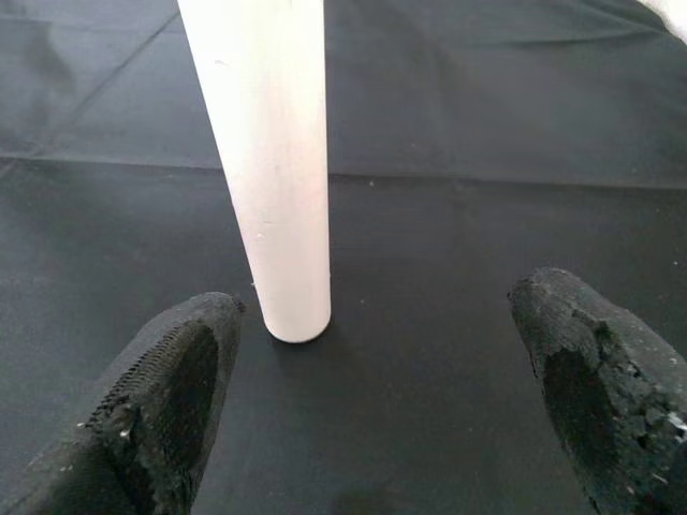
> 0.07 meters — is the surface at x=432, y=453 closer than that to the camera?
no
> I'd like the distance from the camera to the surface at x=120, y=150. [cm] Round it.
30 centimeters, roughly.
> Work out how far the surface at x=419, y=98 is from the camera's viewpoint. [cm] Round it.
Roughly 34 centimeters.
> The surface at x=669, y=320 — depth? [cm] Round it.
About 21 centimeters.
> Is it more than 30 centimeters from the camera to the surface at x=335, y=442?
no
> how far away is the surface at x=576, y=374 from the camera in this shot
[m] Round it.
The surface at x=576, y=374 sits about 0.07 meters away.
